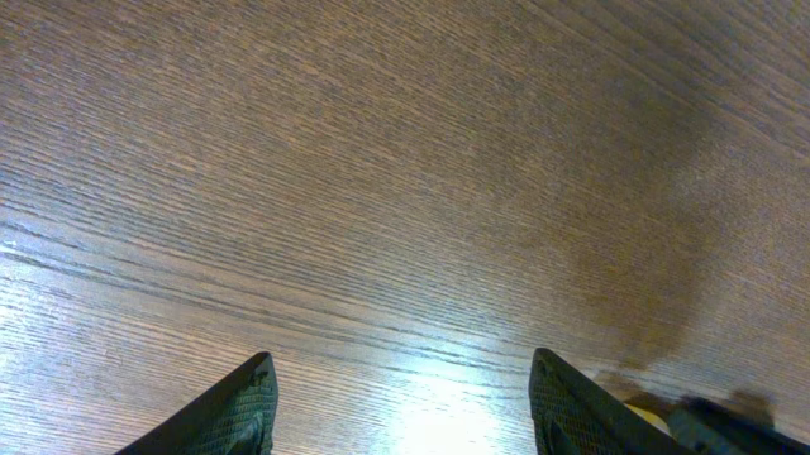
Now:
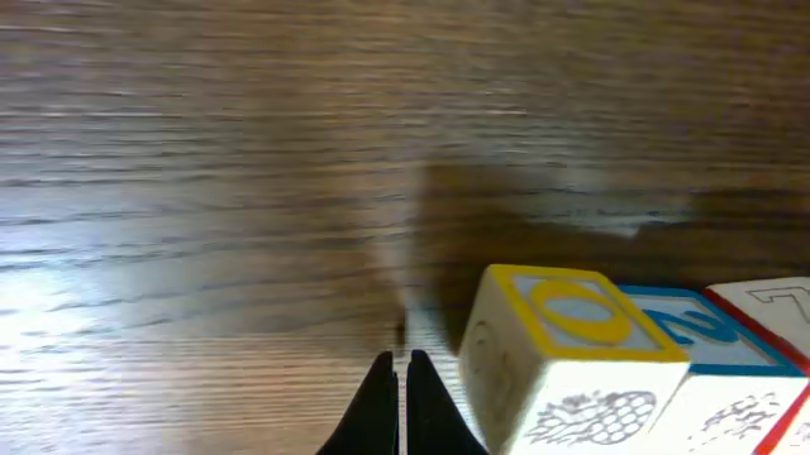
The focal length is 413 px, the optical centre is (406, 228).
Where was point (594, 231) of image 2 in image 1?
[659, 399]
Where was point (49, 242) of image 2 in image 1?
[494, 360]
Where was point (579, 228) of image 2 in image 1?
[655, 396]
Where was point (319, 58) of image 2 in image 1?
[604, 325]
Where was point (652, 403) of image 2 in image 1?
out of view
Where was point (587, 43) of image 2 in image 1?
[677, 337]
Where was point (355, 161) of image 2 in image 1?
[597, 356]
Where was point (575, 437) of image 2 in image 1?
out of view
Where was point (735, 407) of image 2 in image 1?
out of view
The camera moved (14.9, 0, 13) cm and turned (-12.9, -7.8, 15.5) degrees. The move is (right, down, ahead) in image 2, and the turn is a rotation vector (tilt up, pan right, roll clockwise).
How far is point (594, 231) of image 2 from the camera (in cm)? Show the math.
Same point in image 1: (659, 399)
Lens distortion: small
Without the rotation = (659, 399) rotated by (12.9, 7.8, -15.5) degrees = (755, 227)
Shift in x = 755 - 594 = 161 px
Pixels from centre = 755 - 406 = 349 px
Depth = (focal length * move right - pixels from centre * move ahead) / shift = (413 * 14.9 - 349 * 13) / 161 = (6153.7 - 4537) / 161 = 1616.7 / 161 = 10.0 cm
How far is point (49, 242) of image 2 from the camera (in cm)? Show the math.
Same point in image 1: (494, 360)
Lens distortion: small
Without the rotation = (494, 360) rotated by (12.9, 7.8, -15.5) degrees = (570, 232)
Shift in x = 570 - 49 = 521 px
Pixels from centre = 570 - 406 = 164 px
Depth = (focal length * move right - pixels from centre * move ahead) / shift = (413 * 14.9 - 164 * 13) / 521 = (6153.7 - 2132) / 521 = 4021.7 / 521 = 7.7 cm
